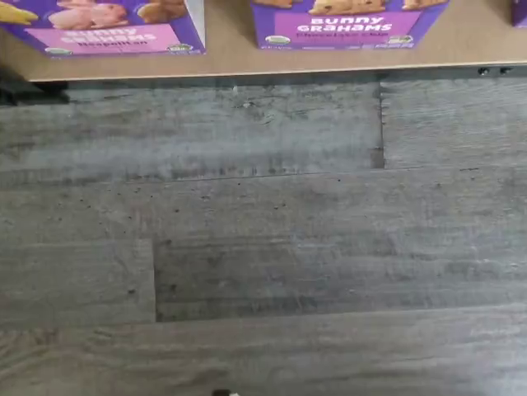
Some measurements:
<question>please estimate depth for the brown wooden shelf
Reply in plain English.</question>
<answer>The z-distance from the camera to the brown wooden shelf is 438 mm.</answer>
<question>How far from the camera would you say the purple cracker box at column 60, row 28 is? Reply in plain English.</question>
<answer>The distance from the camera to the purple cracker box at column 60, row 28 comes out to 359 mm.</answer>
